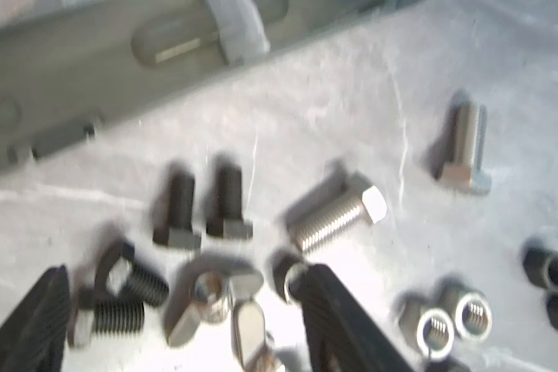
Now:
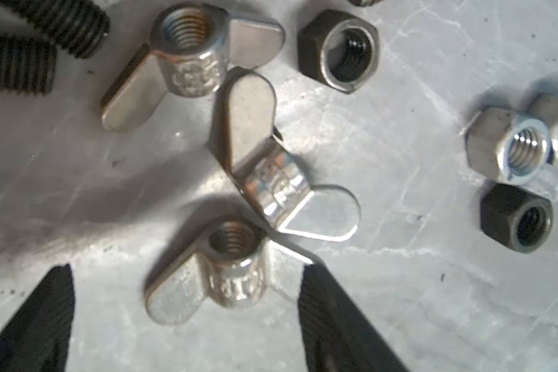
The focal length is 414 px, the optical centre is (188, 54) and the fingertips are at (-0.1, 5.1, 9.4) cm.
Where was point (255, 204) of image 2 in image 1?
out of view
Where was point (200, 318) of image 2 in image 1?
out of view
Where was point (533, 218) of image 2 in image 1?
out of view
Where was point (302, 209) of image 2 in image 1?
out of view
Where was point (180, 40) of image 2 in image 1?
[206, 296]
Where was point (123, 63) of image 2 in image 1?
[177, 309]
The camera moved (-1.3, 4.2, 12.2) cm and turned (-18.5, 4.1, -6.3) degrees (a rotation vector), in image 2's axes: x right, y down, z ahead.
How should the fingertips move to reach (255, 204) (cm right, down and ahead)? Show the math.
Same point in image 1: out of view, so can't triangulate
Depth ≈ 11.5 cm
Right of the camera ≈ 1.9 cm
Down from the camera ≈ 3.9 cm
From the fingertips = (right, down, depth) - fingertips = (1.9, 3.9, 11.5) - (-0.1, 5.1, 9.4) = (2.0, -1.2, 2.1) cm
Between the fingers? no
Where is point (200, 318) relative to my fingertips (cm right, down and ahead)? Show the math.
Same point in image 1: out of view, so can't triangulate
Depth ≈ 13.4 cm
Right of the camera ≈ 0.4 cm
Down from the camera ≈ 8.0 cm
From the fingertips = (right, down, depth) - fingertips = (0.4, 8.0, 13.4) - (-0.1, 5.1, 9.4) = (0.5, 2.9, 4.0) cm
Between the fingers? no
